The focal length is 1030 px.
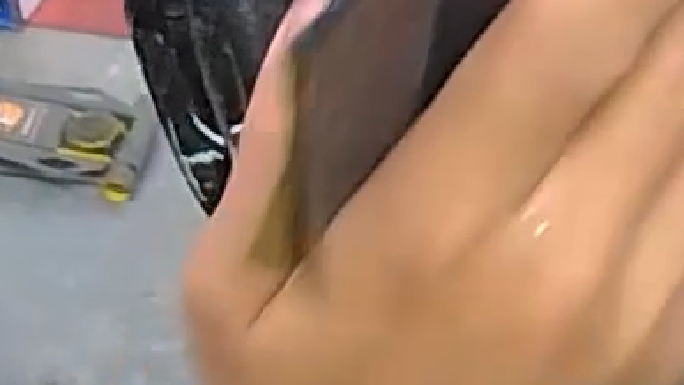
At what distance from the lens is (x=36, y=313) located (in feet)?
5.598

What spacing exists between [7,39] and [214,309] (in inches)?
84.23

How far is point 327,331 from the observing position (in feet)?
0.629

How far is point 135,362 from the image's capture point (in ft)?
5.332

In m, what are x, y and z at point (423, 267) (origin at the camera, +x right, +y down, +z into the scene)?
(0.014, 0.014, 0.187)

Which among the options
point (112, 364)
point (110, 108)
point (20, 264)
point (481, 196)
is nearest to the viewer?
point (481, 196)

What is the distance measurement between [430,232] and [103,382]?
1.494 m

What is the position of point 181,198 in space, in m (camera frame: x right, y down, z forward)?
(-0.297, 0.011, 1.890)

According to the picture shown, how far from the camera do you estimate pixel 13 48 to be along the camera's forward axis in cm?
215.2

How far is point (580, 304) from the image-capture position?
19.0cm

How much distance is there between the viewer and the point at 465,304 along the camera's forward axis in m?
0.188

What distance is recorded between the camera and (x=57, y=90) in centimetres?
203.4

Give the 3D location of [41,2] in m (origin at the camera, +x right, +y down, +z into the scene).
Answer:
(-0.698, -0.443, 2.368)

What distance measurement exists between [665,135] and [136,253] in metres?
1.667

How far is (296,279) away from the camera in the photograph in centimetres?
19.0

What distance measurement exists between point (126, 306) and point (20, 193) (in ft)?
1.223

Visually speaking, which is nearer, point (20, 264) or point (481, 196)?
point (481, 196)

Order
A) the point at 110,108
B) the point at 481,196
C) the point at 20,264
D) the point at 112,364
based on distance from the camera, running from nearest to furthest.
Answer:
the point at 481,196 → the point at 112,364 → the point at 20,264 → the point at 110,108

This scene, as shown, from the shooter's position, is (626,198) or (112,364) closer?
(626,198)

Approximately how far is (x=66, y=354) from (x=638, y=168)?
1561mm

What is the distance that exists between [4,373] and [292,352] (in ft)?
5.063

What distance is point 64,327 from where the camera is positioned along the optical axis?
5.508 feet

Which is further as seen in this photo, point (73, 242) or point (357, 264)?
point (73, 242)
